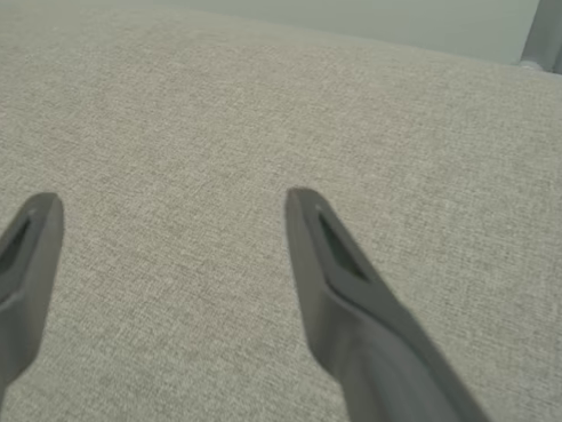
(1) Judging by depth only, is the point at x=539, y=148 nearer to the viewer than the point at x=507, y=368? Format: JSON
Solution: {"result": false}
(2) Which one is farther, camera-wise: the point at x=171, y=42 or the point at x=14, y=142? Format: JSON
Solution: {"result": "point at x=171, y=42"}
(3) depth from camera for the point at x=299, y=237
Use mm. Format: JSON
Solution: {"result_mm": 101}
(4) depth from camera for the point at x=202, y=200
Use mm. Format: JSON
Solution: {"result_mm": 258}
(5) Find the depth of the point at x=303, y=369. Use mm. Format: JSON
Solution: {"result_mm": 200}
